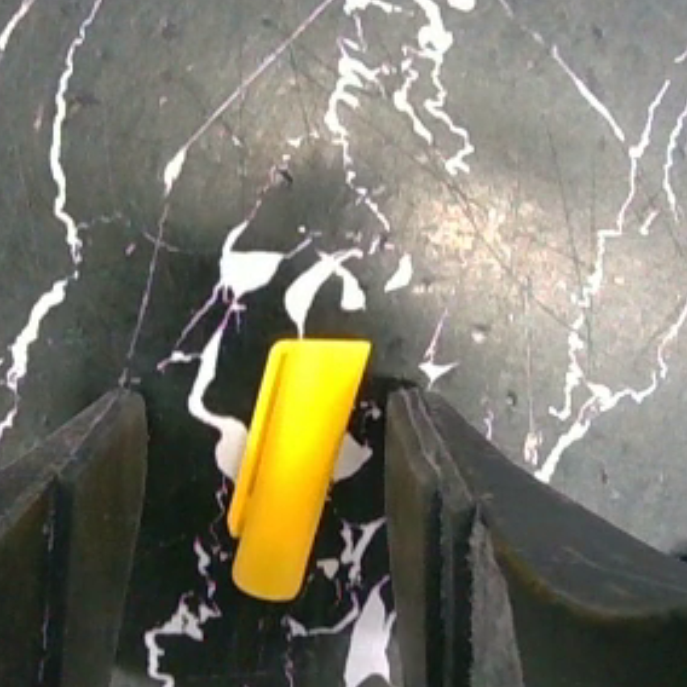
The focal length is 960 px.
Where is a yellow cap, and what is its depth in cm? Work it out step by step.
Pixel: (296, 460)
Edge pixels: (249, 594), (324, 339)
Size in pixels = sqrt((324 - 249)^2 + (594 - 339)^2) = 266 px
True size: about 4.2 cm
Distance from the camera = focal length * true size / size in pixels = 960 * 4.2 / 266 = 15.2 cm
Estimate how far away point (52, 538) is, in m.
0.089
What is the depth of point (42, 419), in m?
0.153
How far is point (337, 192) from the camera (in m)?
0.150
